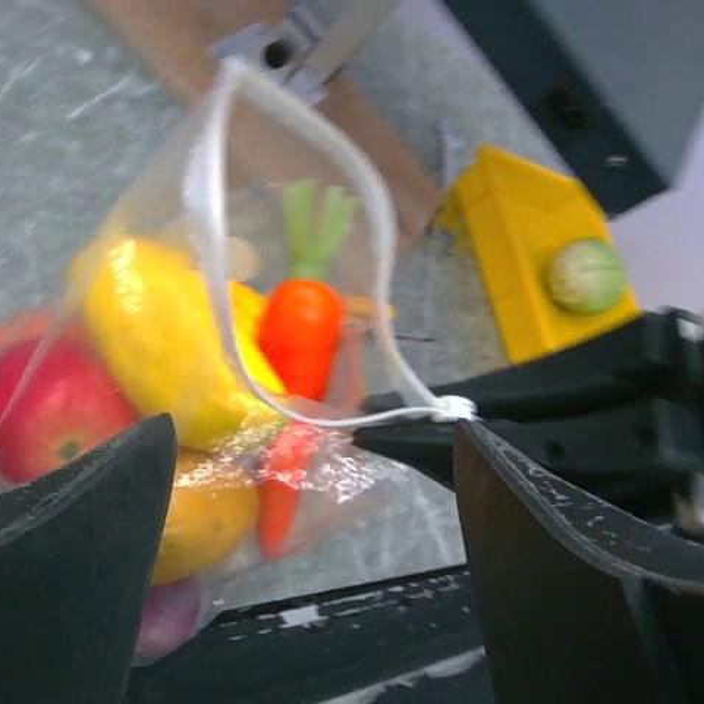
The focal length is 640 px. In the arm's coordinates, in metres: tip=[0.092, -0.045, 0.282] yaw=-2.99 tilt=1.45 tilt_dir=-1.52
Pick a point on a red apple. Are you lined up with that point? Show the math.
Red apple: at (41, 417)
Going straight down, the gripper lands at: (16, 588)
Offset right in the image ≈ -0.029 m, after correcting for the viewing angle (in raw pixels, the point is right of the landing spot)
Offset up in the image ≈ 0.052 m
Image right, in the arm's axes = (cos(yaw), sin(yaw)) = (cos(-2.99), sin(-2.99)) = (-0.989, -0.151)
Image up, in the arm's axes = (-sin(yaw), cos(yaw)) = (0.151, -0.989)
Move = offset right × image right + offset up × image up = -0.029 × (-0.989, -0.151) + 0.052 × (0.151, -0.989) = (0.037, -0.047) m
New position = tip + move = (0.092, -0.045) + (0.037, -0.047) = (0.129, -0.092) m
Distance to move = √(0.037² + (-0.047)²) = 0.060 m
Lined up (within 0.02 m)? 0.060 ≥ 0.02, so no
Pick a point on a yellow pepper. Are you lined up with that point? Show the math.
Yellow pepper: at (137, 282)
Going straight down, the gripper lands at: (16, 588)
Offset right in the image ≈ -0.019 m, after correcting for the viewing angle (in raw pixels, the point is right of the landing spot)
Offset up in the image ≈ 0.091 m
Image right, in the arm's axes = (cos(yaw), sin(yaw)) = (cos(-2.99), sin(-2.99)) = (-0.989, -0.151)
Image up, in the arm's axes = (-sin(yaw), cos(yaw)) = (0.151, -0.989)
Move = offset right × image right + offset up × image up = -0.019 × (-0.989, -0.151) + 0.091 × (0.151, -0.989) = (0.033, -0.087) m
New position = tip + move = (0.092, -0.045) + (0.033, -0.087) = (0.125, -0.132) m
Distance to move = √(0.033² + (-0.087)²) = 0.093 m
Lined up (within 0.02 m)? 0.093 ≥ 0.02, so no
